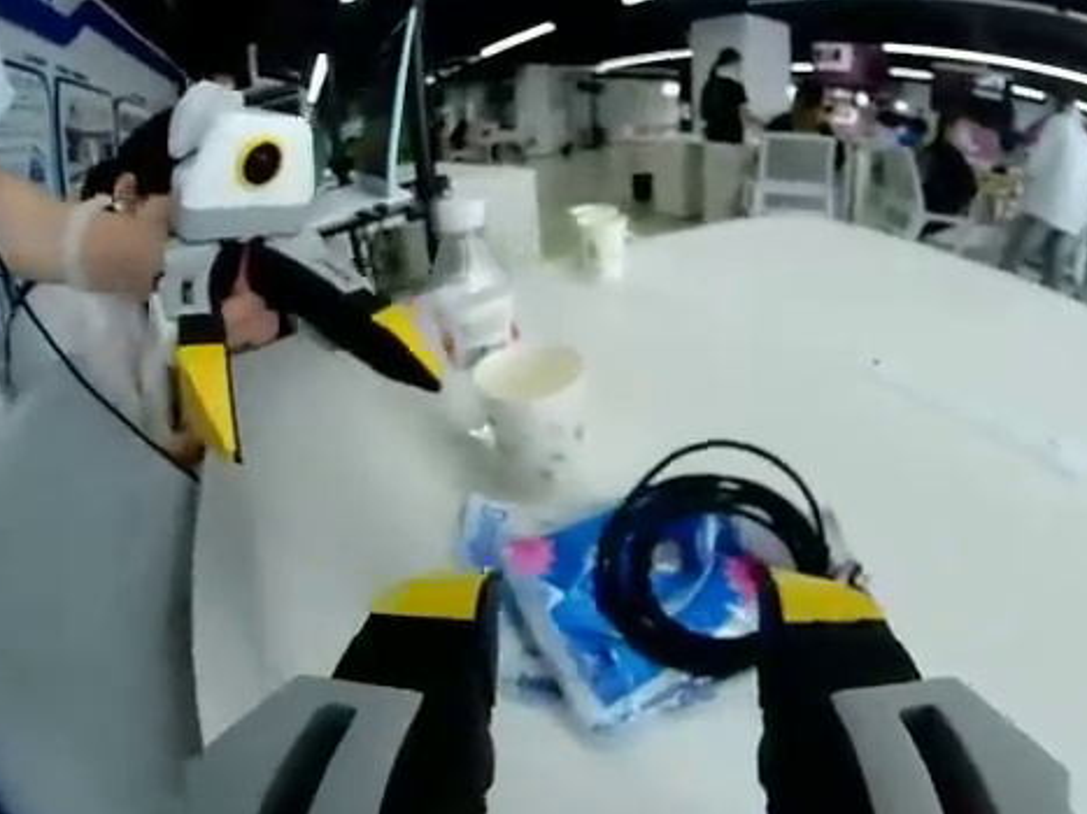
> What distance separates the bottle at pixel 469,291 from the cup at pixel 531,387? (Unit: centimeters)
Around 8.2 cm
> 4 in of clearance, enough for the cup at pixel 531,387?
Yes
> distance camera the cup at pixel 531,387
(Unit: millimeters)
Around 283 mm
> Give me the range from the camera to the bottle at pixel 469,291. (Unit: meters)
Around 0.310 m
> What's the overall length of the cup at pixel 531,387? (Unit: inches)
Around 3.8 in
